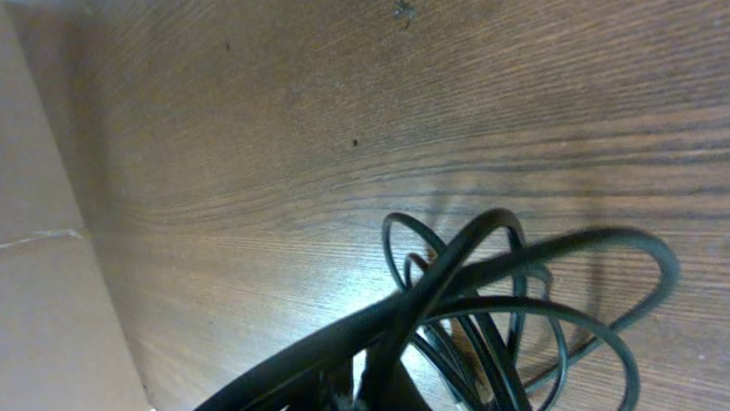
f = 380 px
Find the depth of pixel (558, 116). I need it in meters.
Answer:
0.150
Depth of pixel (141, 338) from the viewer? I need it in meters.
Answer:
0.675
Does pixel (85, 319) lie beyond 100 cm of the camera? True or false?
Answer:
false
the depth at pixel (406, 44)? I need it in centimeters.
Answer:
18.5
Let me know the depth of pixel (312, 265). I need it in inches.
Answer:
11.1
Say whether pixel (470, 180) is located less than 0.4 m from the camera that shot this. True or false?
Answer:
true
